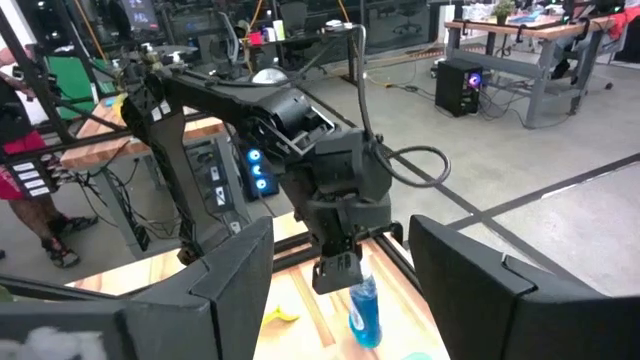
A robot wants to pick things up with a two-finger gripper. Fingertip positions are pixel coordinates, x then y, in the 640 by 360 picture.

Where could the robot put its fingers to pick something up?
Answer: [[268, 312], [301, 325]]

